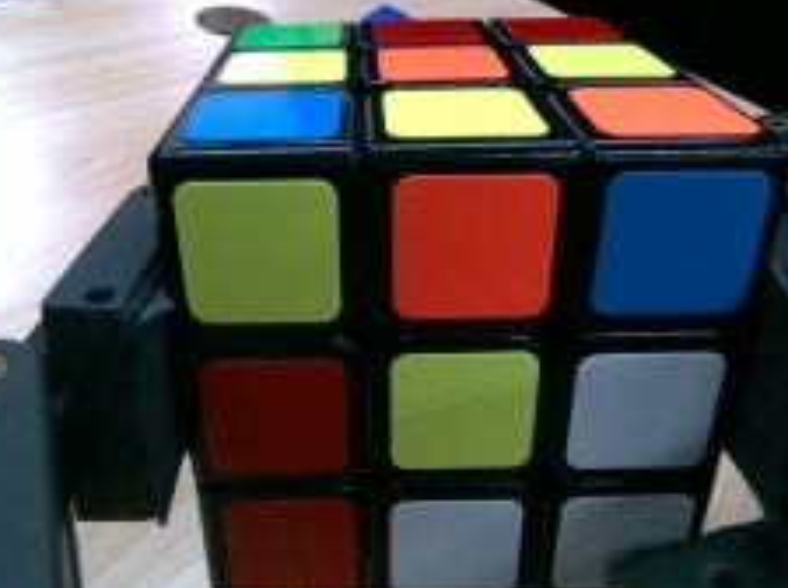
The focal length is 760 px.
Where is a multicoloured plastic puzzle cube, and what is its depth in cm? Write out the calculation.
Location: (467, 197)
Endpoints: (179, 311), (749, 301)
Apparent size = √((749 - 179)² + (311 - 301)²) = 570 px
True size ≈ 5.6 cm
Distance = focal length · true size / apparent size = 760 · 5.6 / 570 = 7.5 cm
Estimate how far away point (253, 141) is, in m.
0.073
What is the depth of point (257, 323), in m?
0.078
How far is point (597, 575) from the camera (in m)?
0.086
